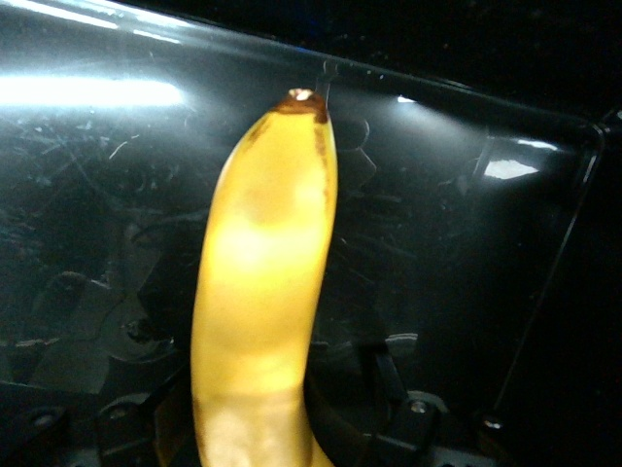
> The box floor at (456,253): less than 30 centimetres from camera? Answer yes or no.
Yes.
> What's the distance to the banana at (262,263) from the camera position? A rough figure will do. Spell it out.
Nine centimetres.
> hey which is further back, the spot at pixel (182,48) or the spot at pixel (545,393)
The spot at pixel (545,393).
